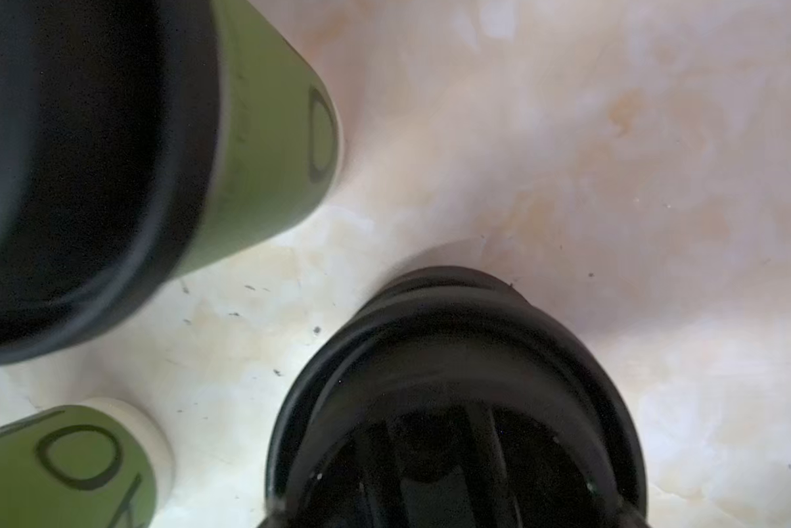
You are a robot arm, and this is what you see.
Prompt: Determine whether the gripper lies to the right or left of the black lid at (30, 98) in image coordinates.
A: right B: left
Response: A: right

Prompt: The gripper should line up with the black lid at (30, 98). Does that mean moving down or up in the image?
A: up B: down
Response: A: up

